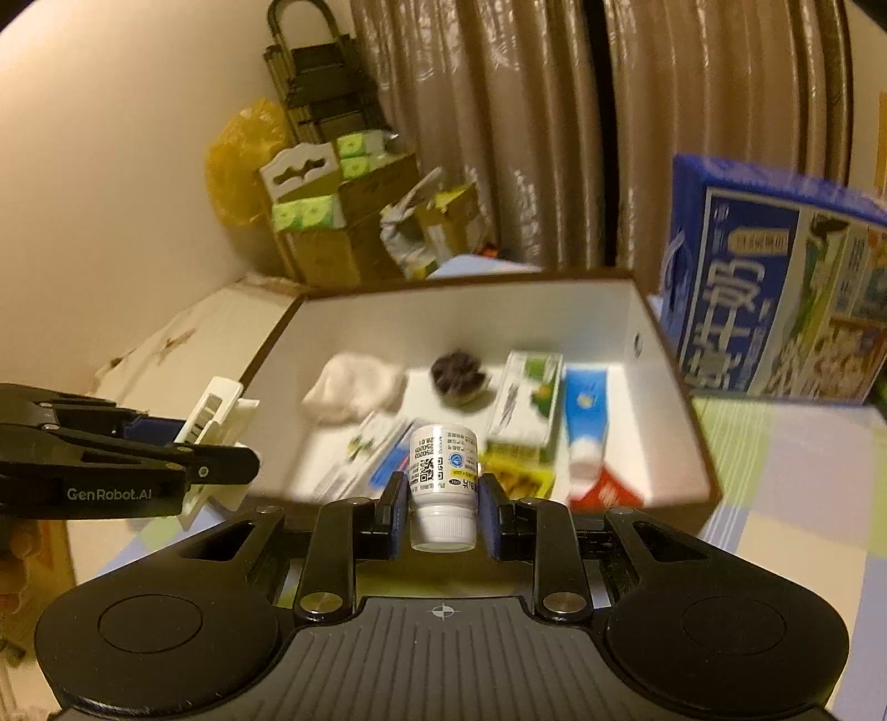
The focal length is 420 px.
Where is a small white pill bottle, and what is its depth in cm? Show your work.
Pixel: (444, 477)
Opposite edges: (409, 488), (477, 488)
Size in the image = 477 - 409 = 68 px
Physical size ~ 2.1 cm
Distance = focal length * physical size / size in the image = 420 * 2.1 / 68 = 13.0 cm
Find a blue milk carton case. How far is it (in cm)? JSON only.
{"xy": [776, 278], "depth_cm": 25.5}
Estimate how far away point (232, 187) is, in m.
1.230
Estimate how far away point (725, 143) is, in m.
0.853
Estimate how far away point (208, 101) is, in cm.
111.2
